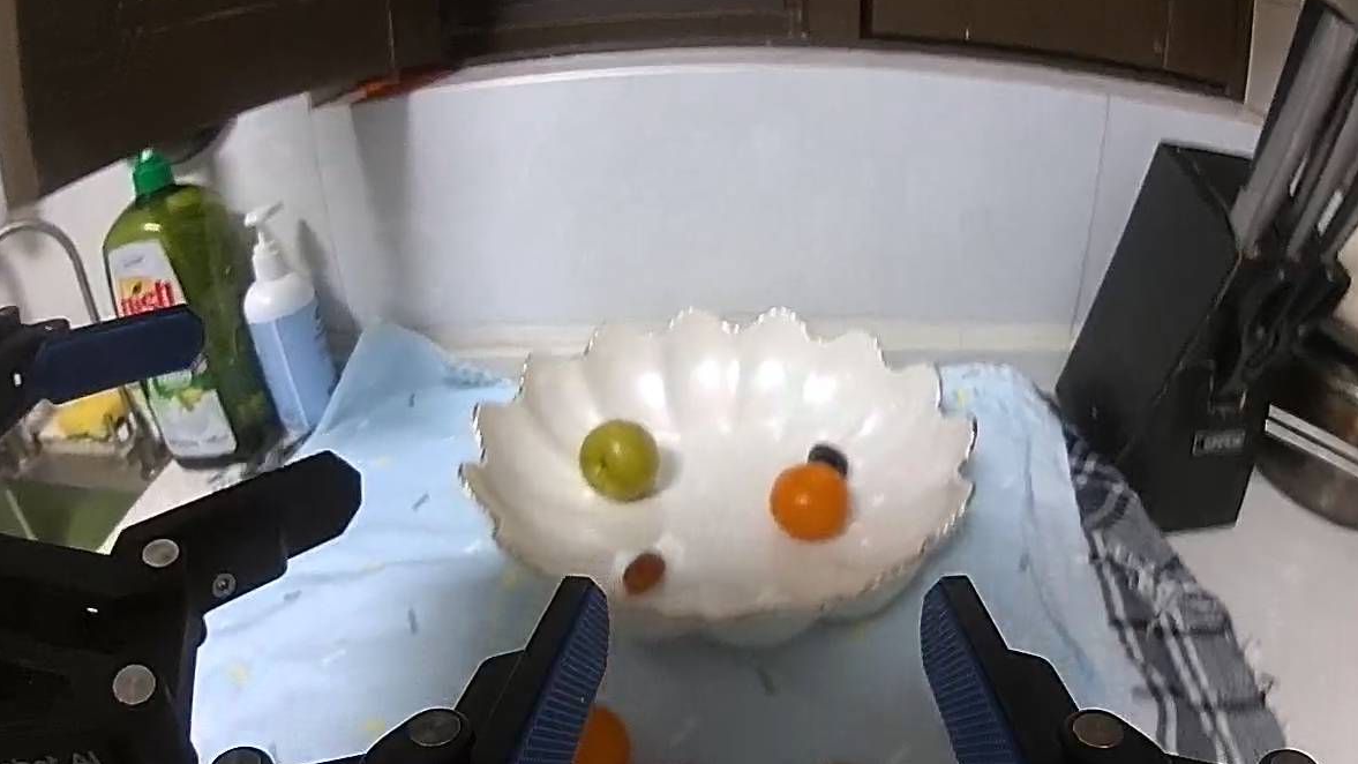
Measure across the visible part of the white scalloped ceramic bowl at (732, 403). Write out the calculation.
Real size ≈ 26.5 cm
Edges: (462, 478), (967, 478)
Size in pixels = 967 - 462 = 505 px
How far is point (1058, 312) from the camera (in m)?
0.533
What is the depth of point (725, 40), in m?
0.499
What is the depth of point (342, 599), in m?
0.344
